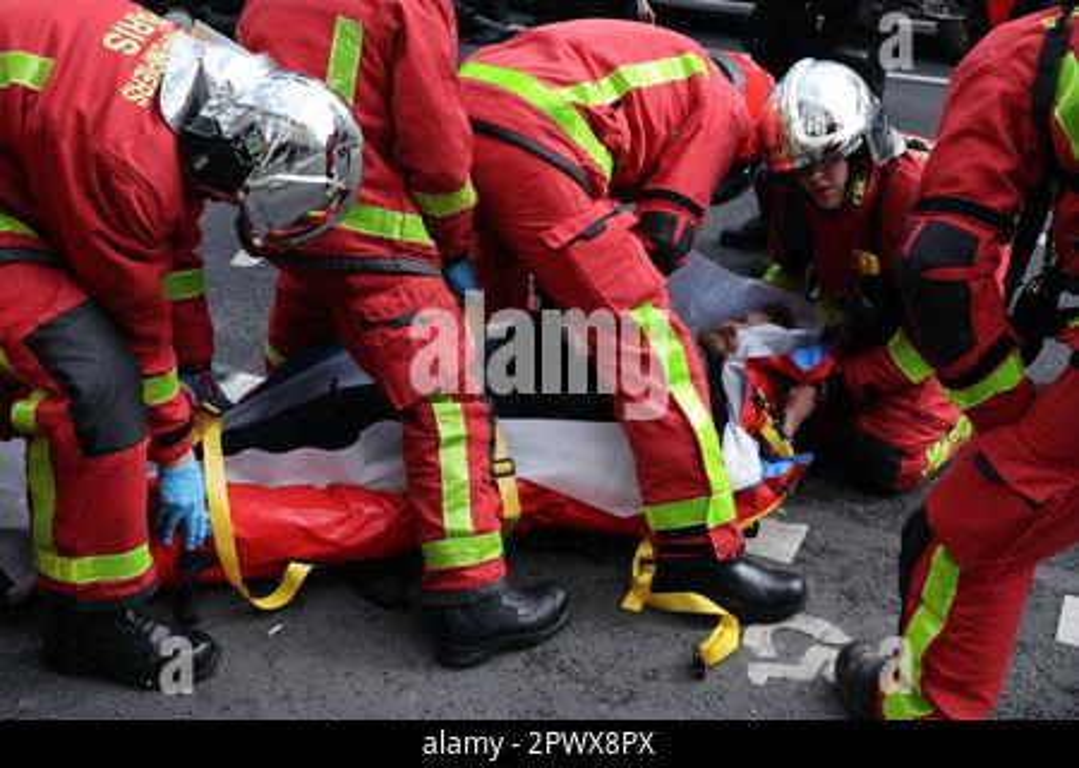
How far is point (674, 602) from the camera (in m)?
2.852
